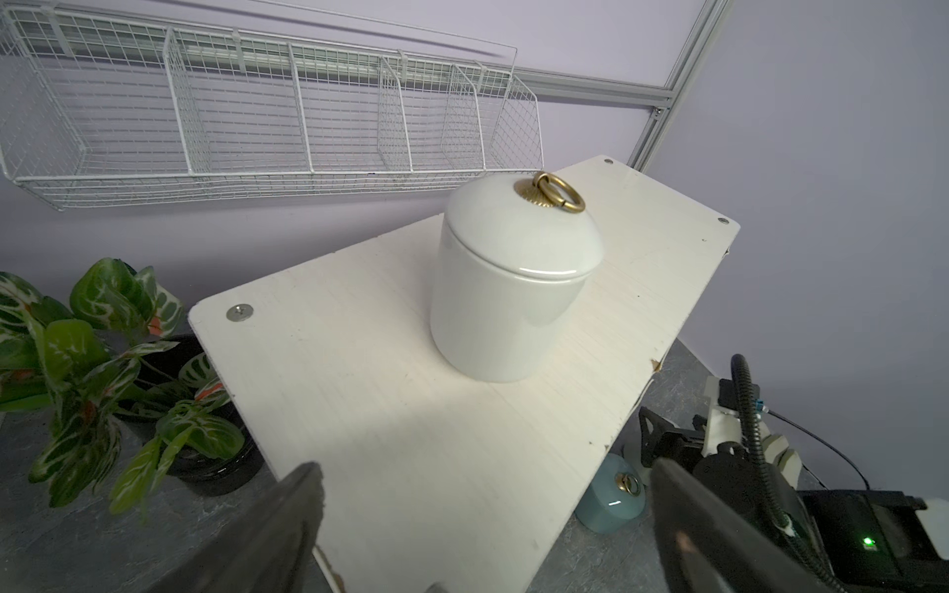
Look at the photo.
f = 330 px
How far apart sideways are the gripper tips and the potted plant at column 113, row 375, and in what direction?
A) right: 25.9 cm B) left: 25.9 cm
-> B
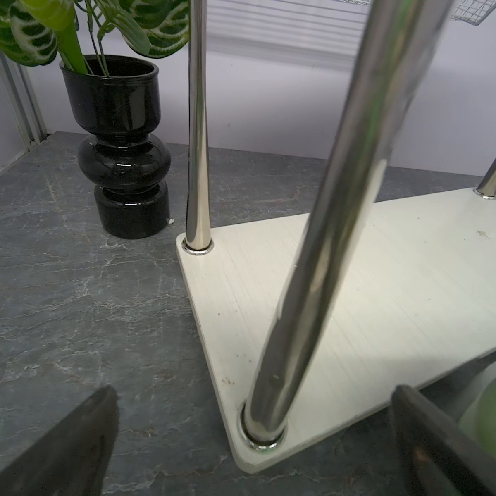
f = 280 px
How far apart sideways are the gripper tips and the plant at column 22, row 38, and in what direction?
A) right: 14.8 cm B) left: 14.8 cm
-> B
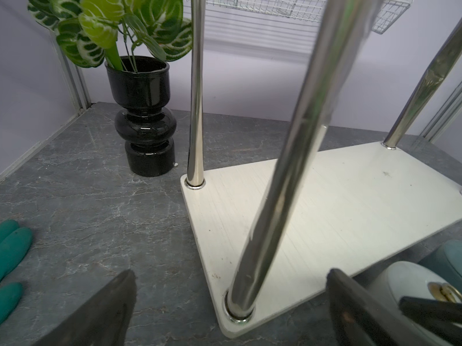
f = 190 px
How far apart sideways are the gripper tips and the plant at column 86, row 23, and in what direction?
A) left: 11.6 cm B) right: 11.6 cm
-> A
